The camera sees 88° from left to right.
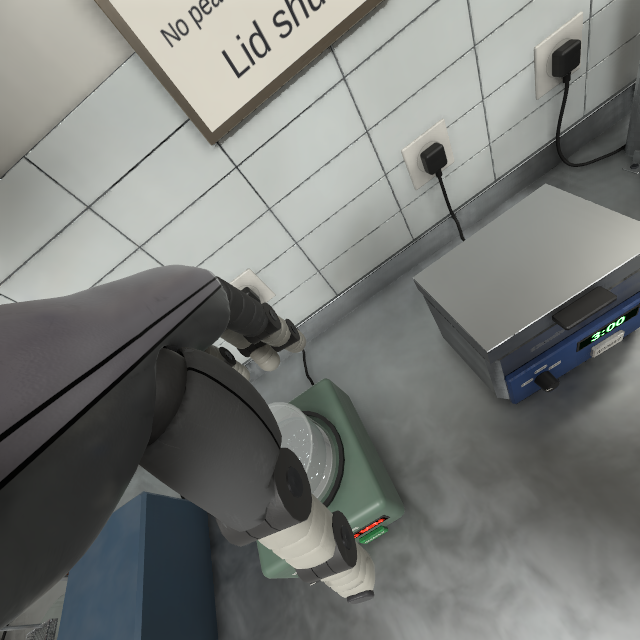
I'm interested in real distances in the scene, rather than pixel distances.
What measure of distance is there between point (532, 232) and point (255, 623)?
2.255 feet

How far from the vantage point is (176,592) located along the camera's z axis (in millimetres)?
501

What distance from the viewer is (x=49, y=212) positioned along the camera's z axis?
444 millimetres

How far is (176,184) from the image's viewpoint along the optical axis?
47.4cm

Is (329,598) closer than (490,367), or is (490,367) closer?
(490,367)

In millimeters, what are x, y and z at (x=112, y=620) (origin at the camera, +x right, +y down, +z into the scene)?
(-285, 413, 455)

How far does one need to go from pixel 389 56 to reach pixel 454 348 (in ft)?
1.46

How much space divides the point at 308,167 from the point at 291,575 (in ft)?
1.97

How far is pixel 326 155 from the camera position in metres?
0.52

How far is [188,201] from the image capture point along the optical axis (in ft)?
1.62

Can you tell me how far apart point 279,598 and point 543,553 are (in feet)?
1.23

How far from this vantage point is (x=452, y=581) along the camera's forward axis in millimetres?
416

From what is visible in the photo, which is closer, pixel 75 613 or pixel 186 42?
pixel 186 42

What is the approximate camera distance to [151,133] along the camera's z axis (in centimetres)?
42.7

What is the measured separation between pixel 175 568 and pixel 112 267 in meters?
0.48

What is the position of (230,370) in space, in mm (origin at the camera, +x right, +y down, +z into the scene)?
(-22, 13, 83)

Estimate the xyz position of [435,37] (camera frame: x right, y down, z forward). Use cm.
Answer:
(16.3, -39.8, 46.7)

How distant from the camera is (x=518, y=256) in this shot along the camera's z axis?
1.377 feet

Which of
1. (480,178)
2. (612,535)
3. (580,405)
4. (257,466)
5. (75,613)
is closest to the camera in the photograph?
(257,466)

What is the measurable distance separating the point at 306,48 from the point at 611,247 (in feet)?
1.41

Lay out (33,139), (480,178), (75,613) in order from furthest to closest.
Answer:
(480,178) > (75,613) > (33,139)

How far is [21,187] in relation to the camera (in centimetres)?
41.7
